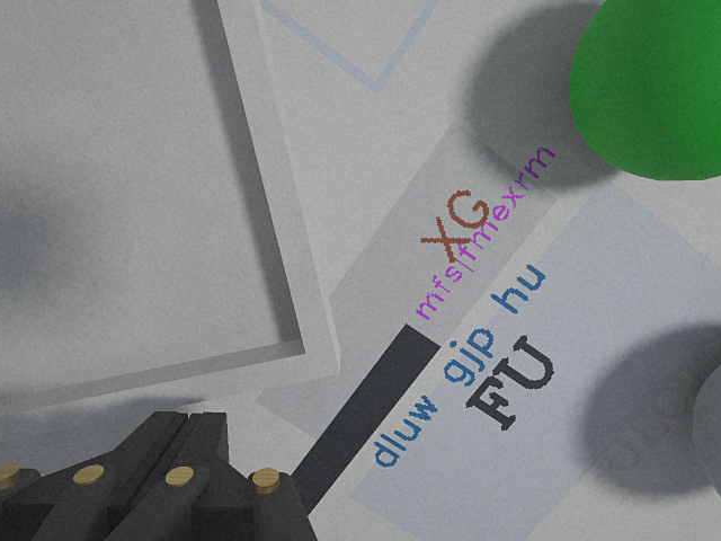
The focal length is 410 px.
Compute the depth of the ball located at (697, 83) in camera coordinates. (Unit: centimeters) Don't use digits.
seven centimetres
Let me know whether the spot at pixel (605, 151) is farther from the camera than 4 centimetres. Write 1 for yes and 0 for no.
1
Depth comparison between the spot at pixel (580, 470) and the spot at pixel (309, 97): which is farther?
the spot at pixel (580, 470)
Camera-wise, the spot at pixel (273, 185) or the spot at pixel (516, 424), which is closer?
the spot at pixel (273, 185)
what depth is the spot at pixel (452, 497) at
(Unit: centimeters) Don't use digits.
thirteen centimetres
